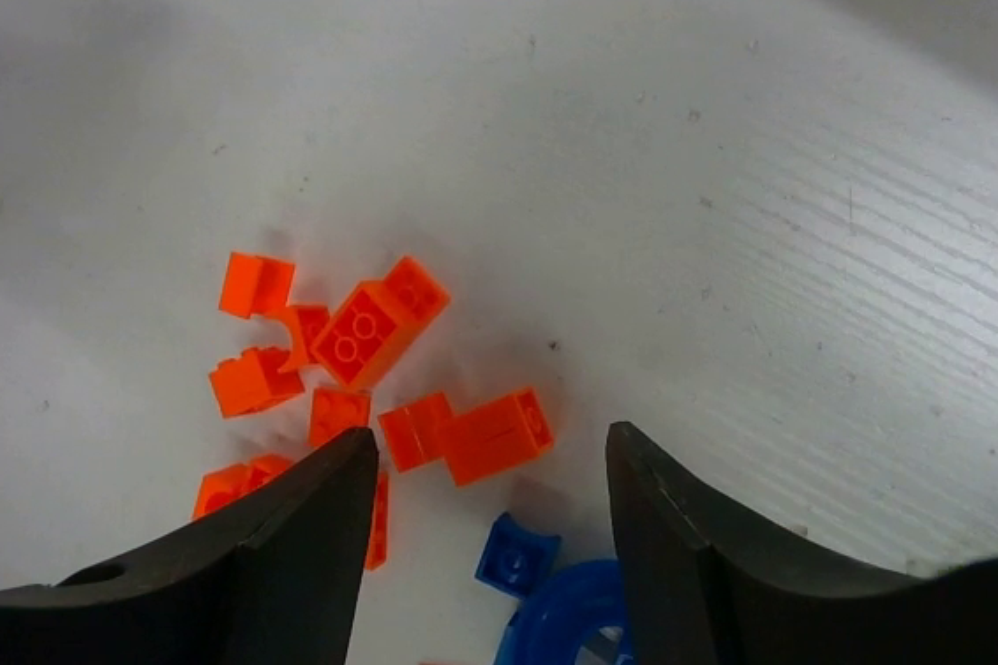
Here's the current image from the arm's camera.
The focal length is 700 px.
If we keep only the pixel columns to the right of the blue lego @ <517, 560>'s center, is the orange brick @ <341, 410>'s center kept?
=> No.
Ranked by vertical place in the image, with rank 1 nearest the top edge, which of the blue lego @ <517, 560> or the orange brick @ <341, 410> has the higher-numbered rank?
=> The blue lego.
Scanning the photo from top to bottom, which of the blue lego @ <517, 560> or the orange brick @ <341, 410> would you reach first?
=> The orange brick.
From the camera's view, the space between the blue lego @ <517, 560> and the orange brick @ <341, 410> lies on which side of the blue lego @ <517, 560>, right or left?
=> Left.
